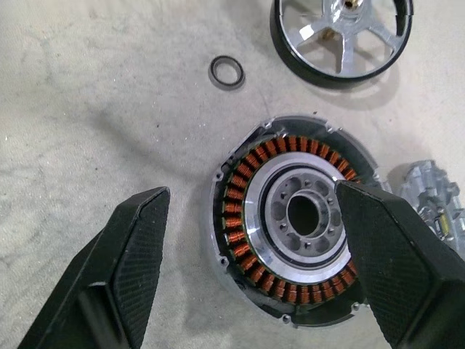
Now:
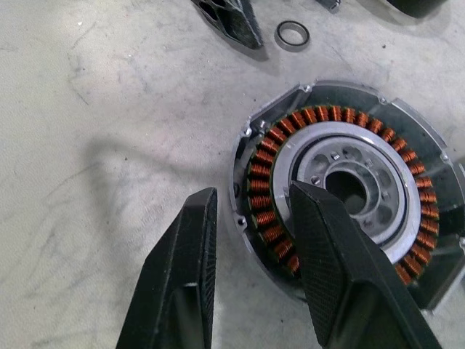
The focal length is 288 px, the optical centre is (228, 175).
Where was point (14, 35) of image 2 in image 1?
out of view
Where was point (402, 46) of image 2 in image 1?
[331, 120]
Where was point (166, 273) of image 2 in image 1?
on the gripper
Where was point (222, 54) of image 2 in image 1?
[146, 64]
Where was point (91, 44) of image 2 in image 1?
out of view
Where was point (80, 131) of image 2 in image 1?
out of view
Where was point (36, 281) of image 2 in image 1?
out of view
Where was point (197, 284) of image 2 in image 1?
on the gripper
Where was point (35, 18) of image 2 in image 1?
out of view
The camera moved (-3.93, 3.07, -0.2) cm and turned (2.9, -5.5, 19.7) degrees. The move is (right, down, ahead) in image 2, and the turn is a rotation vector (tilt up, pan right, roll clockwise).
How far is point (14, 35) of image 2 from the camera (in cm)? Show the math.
Match in image 1: out of view, so can't triangulate
Depth by eye: about 14.2 cm
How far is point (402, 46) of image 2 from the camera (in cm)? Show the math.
Match in image 1: (331, 120)
Lens distortion: small
With the camera's turn undone = (331, 120) rotated by (-2.9, 5.5, -19.7) degrees = (338, 96)
Shift in x = 338 - 402 = -64 px
Pixels from centre = 338 - 228 = 110 px
Depth = (focal length * move right - pixels from centre * move ahead) / shift = (288 * (-3.93) - 110 * (-0.2)) / (-64) = (-1131.84 - (-22)) / (-64) = -1109.84 / (-64) = 17.3 cm
